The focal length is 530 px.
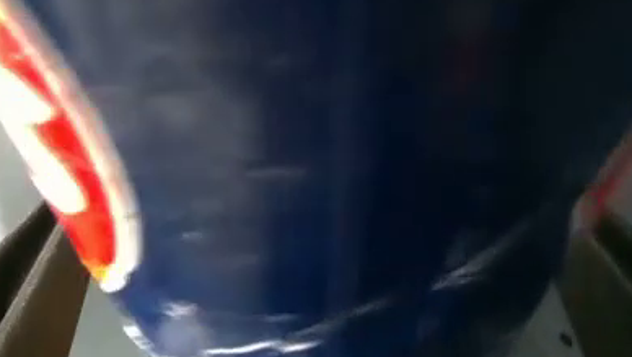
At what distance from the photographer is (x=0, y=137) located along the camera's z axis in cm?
28.5

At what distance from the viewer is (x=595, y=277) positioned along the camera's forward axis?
95mm

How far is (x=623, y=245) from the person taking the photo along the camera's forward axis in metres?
0.093

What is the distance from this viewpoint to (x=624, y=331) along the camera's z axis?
0.285 feet

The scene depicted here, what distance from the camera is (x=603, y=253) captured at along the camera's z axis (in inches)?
3.65
